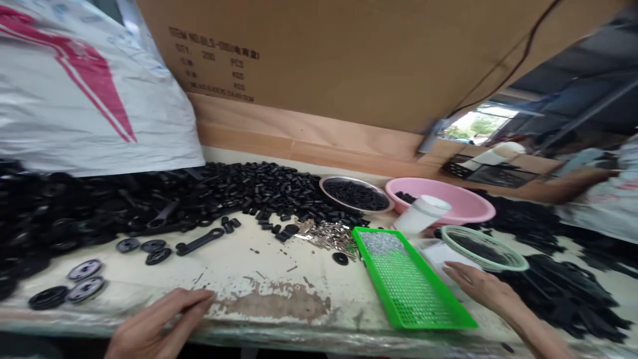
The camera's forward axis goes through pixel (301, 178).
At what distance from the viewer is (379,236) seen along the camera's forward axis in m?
0.445

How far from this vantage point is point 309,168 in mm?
699

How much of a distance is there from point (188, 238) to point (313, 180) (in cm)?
46.6

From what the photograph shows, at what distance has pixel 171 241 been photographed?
336 mm

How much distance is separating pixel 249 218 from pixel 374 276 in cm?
34.7

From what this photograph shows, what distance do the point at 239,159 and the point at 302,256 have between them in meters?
0.555

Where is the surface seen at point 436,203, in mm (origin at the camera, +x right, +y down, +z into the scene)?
(355, 86, 408)

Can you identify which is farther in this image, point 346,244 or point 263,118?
point 263,118

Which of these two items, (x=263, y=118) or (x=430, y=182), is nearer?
(x=263, y=118)

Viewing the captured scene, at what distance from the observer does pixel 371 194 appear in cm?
63.3

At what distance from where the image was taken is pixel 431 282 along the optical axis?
14.09 inches

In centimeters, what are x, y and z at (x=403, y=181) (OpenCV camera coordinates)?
(47.3, 1.6, 72.4)

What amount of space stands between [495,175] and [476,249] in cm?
48.0

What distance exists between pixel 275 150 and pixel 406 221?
0.563m

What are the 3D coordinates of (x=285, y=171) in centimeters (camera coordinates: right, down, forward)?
(-6.5, -3.9, 63.1)

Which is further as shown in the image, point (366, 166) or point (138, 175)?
point (366, 166)

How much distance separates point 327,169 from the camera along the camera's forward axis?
2.304 feet

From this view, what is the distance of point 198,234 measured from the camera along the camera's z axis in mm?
364

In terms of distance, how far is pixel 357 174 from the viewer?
71.1 centimetres

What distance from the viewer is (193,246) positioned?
0.331 m

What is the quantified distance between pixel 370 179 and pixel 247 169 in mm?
548

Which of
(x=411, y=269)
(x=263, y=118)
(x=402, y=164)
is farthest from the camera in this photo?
(x=402, y=164)

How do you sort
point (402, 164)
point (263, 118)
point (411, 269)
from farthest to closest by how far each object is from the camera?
point (402, 164), point (263, 118), point (411, 269)
